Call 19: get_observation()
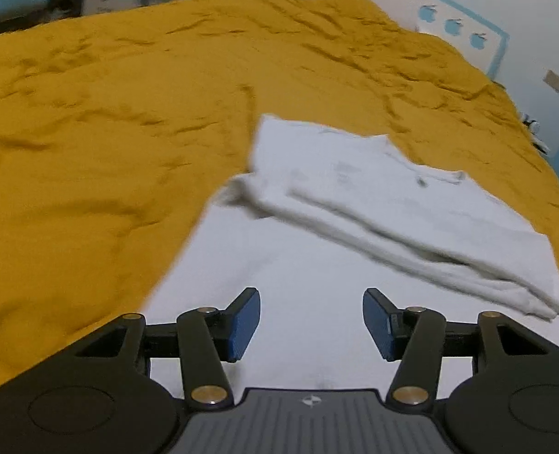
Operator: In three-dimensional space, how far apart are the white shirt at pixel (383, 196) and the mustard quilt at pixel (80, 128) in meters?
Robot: Roughly 0.375 m.
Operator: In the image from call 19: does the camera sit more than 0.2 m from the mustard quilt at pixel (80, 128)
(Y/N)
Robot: Y.
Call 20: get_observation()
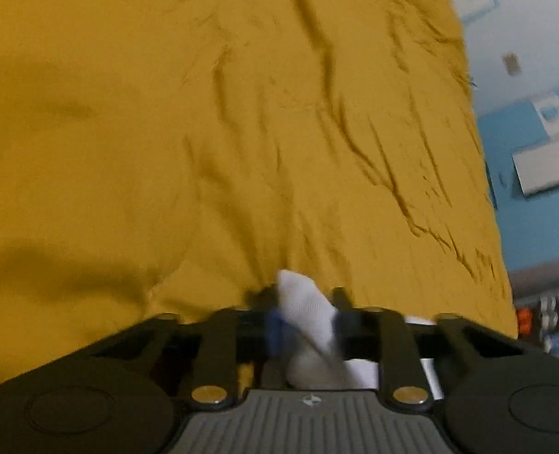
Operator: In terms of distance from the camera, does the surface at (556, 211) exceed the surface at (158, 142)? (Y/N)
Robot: Y.
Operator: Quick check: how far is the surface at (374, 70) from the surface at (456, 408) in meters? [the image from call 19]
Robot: Roughly 1.197 m.
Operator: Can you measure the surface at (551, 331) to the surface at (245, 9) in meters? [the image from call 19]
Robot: Roughly 1.181 m.
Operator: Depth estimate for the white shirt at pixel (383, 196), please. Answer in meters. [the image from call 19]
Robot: Roughly 0.412 m.
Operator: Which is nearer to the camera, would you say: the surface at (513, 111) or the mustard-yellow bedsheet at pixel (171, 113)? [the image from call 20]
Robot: The mustard-yellow bedsheet at pixel (171, 113).
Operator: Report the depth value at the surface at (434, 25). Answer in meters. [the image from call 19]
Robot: Roughly 1.518 m.
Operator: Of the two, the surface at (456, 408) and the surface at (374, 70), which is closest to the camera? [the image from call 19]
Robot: The surface at (456, 408).
